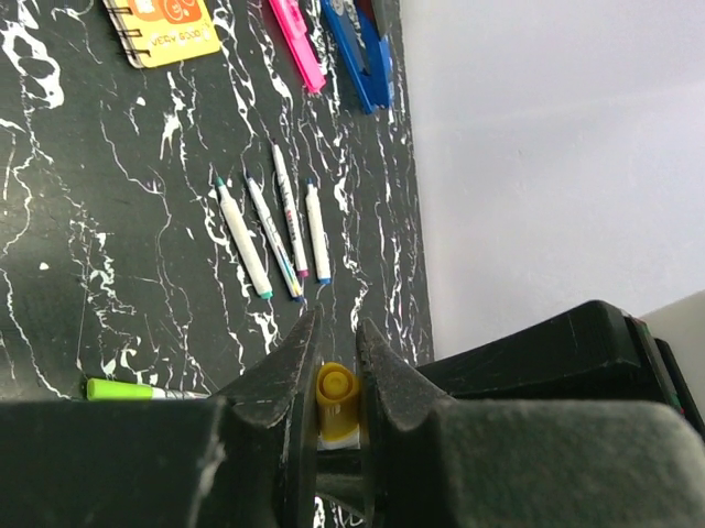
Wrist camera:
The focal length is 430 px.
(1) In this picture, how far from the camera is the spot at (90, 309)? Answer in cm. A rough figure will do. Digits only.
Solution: 26
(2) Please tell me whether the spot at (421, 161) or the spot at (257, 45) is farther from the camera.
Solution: spot at (421, 161)
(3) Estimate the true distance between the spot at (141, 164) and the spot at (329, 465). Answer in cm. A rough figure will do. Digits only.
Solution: 24
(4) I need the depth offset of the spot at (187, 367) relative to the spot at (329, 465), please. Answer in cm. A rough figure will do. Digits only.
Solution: 18
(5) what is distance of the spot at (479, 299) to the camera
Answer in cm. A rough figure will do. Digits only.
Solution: 74
